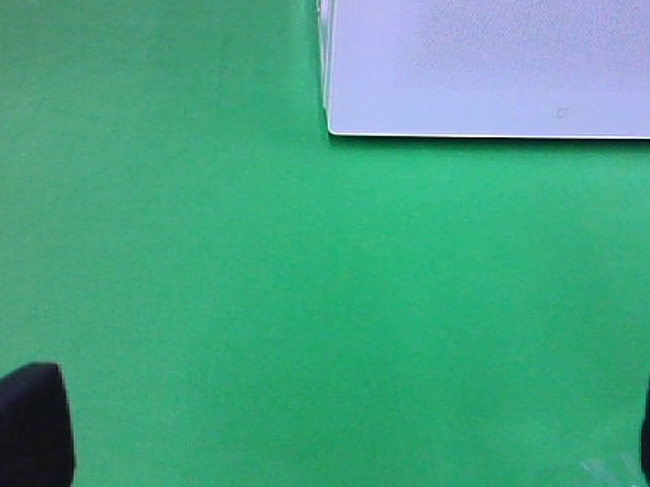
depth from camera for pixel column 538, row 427 Close to 38.4 centimeters.
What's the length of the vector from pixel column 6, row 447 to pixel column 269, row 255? Somewhere around 35.9 centimeters.
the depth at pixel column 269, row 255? Its depth is about 46.1 centimeters.
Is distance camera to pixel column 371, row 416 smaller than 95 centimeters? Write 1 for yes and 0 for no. 1
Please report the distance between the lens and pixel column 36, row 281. 44.6 centimeters.
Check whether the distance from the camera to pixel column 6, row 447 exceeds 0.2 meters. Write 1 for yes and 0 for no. 0
